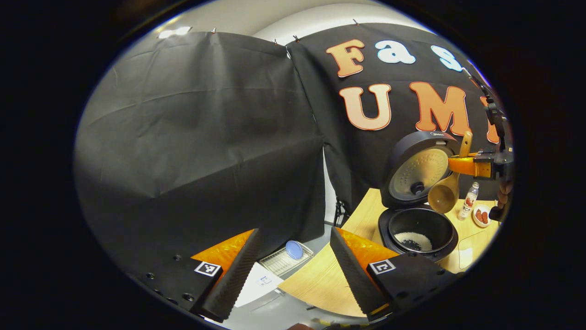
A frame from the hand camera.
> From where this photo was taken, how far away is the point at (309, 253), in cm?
Roughly 108 cm.
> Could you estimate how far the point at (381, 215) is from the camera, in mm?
Roughly 371 mm.
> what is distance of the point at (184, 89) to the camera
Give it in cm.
Roughly 42 cm.
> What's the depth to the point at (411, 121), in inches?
Roughly 23 in.
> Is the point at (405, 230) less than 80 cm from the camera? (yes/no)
Yes.
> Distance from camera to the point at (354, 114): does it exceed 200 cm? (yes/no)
No.
